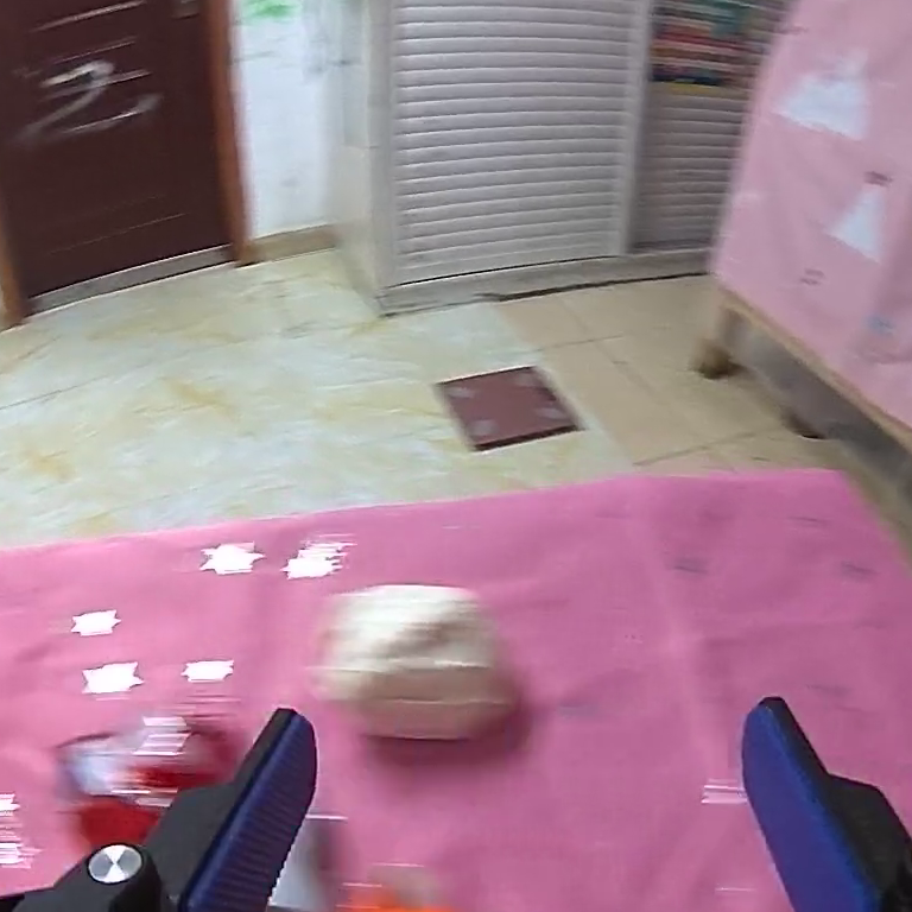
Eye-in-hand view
Suppose the crumpled white paper ball is pushed on its left side, camera view. Does it slide toward the red wrapper?
no
To get the red wrapper out of the picture by the longest sideways route, do I slide it right or left?
right
